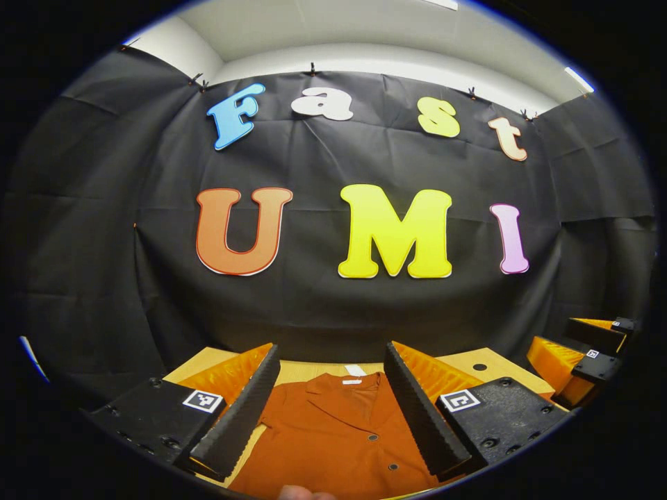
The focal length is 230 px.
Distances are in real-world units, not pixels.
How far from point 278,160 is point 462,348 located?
83.5cm

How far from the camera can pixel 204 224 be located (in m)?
0.486

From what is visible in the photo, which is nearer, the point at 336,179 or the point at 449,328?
the point at 336,179

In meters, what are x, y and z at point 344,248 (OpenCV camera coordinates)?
(0.026, -0.003, 0.531)

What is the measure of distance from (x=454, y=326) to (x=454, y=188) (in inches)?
18.41

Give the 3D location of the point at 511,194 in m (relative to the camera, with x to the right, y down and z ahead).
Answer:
(0.591, -0.213, 0.543)

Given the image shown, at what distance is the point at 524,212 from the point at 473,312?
1.434 ft

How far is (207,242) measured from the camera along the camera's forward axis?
49.5 centimetres

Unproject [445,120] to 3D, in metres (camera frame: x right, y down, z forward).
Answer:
(0.325, -0.433, 0.484)

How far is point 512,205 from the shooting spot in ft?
1.777

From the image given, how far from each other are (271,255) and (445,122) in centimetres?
64.1

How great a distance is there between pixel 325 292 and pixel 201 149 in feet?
1.763

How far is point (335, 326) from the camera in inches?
21.74

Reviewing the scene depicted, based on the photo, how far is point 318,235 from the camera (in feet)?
1.707

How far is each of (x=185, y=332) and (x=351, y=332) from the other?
0.526 meters

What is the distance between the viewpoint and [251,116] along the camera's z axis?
441 mm

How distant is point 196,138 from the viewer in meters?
0.442

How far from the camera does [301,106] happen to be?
442 millimetres

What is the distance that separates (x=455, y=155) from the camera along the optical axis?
50.7 cm
